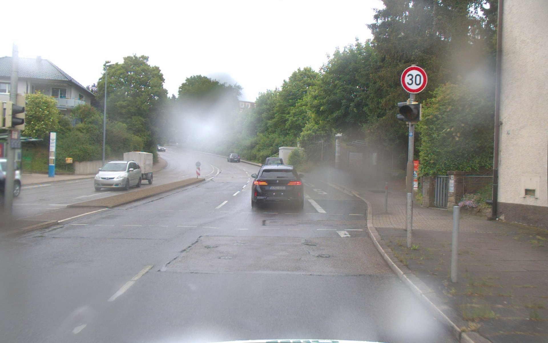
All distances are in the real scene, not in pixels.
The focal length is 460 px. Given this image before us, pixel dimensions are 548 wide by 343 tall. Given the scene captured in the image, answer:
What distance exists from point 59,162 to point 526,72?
38855mm

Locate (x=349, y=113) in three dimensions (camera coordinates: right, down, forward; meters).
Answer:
(6.45, -4.83, 42.10)

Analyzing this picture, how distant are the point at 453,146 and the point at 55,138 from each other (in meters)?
31.3

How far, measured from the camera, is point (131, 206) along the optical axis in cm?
1686

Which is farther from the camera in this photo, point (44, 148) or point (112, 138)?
point (112, 138)

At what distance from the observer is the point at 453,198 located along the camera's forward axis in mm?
15161

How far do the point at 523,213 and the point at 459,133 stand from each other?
18.1 ft

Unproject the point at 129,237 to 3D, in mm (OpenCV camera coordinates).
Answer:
(-3322, 1460, 10274)

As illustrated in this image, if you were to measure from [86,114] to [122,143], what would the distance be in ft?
15.3

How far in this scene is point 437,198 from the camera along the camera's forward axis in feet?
54.3

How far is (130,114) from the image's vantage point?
194 feet

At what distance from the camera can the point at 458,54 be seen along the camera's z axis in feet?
33.4

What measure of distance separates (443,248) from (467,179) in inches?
283

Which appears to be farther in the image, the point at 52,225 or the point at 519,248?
the point at 52,225

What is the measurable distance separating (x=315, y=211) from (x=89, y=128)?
36.2 m

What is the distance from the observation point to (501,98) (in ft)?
42.1

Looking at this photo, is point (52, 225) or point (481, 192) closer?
point (52, 225)

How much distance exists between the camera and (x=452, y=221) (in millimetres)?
12779

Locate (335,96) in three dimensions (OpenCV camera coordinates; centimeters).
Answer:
(513, -625, 4172)

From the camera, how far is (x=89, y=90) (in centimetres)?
6958

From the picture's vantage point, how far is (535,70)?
1170 cm

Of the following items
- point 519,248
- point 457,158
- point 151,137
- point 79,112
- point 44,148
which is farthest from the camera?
point 151,137

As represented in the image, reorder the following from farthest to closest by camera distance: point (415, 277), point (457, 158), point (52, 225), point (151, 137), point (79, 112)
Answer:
point (151, 137), point (79, 112), point (457, 158), point (52, 225), point (415, 277)
